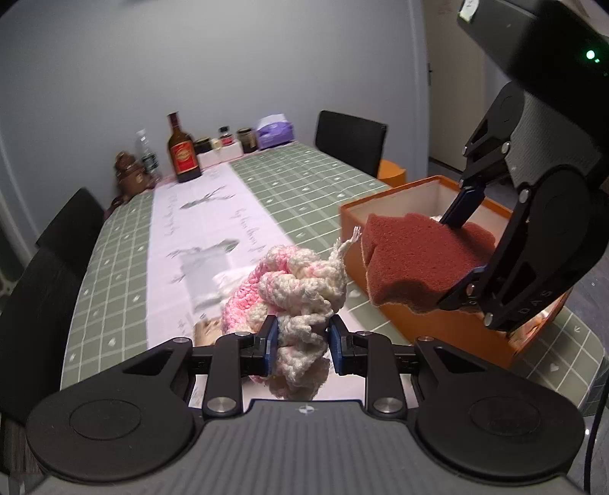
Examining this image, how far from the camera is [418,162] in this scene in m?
1.597

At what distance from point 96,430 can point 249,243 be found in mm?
520

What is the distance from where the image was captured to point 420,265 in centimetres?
17.9

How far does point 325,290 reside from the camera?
140 mm

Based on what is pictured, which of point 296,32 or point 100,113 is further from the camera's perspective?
point 296,32

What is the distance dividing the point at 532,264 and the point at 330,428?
0.107 metres

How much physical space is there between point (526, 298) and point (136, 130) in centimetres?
119.2

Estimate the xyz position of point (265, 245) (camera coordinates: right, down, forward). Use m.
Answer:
(-0.079, -0.018, 0.542)

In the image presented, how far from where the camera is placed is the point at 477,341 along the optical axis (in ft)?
0.708

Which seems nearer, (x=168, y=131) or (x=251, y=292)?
(x=251, y=292)

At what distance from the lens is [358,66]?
1.128 meters

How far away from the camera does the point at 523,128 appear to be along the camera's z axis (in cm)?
11.1

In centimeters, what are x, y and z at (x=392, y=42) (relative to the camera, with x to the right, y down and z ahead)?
(44.7, -109.2, 111.6)

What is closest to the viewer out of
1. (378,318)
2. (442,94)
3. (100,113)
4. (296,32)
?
(378,318)

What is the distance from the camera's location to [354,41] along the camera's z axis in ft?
3.440

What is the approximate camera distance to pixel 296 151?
3.291 feet

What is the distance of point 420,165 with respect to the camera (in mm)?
1615

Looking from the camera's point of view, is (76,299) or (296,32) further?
(296,32)

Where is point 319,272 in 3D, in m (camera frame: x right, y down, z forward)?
(0.007, 0.009, 0.148)

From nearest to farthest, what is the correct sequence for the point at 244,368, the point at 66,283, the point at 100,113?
1. the point at 244,368
2. the point at 66,283
3. the point at 100,113

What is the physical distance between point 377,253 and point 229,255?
1.302 feet

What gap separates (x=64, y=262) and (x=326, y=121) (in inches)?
38.23

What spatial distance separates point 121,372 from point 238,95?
3.826ft
